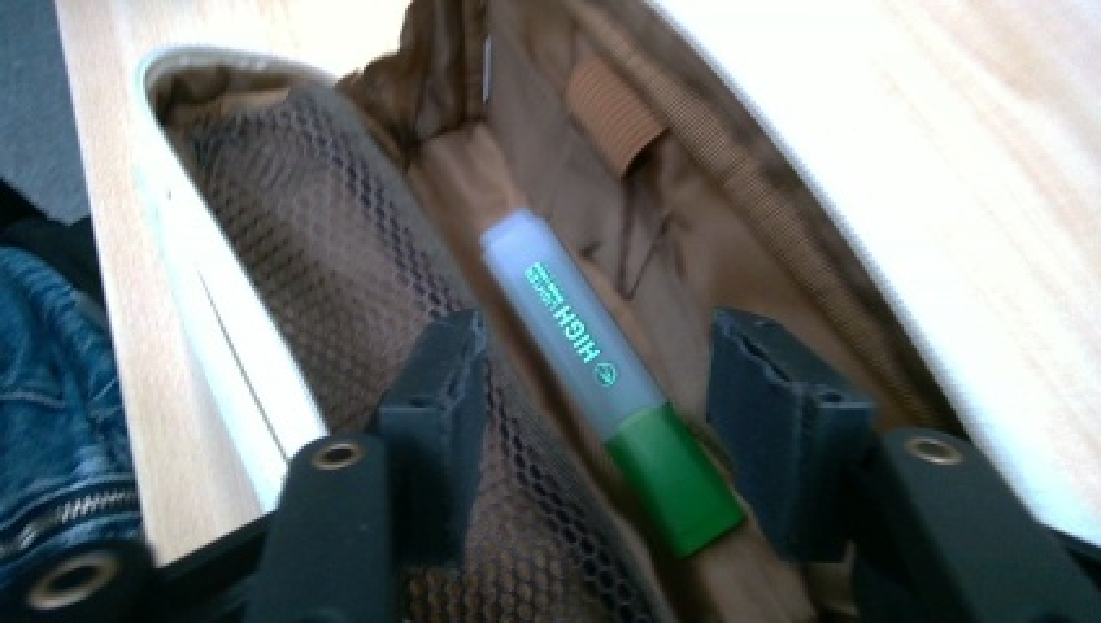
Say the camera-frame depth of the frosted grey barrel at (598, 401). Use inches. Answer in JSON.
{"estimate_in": 6.8}
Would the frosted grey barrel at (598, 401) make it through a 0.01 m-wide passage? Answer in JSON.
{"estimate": false}
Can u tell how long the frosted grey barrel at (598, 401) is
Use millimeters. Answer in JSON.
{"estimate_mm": 77}
